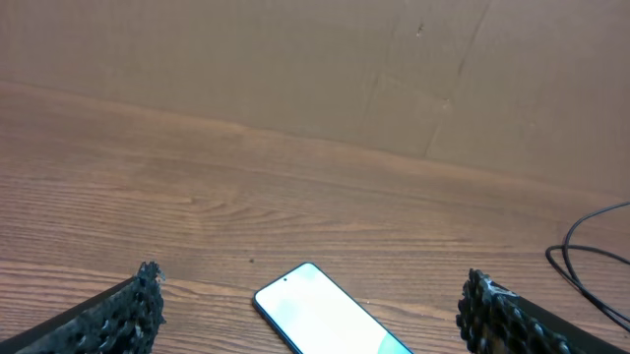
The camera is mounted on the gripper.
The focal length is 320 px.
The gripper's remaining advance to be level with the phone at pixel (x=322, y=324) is 0.12 m.
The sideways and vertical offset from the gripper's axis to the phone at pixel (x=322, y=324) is 0.01 m to the right and 0.16 m down.
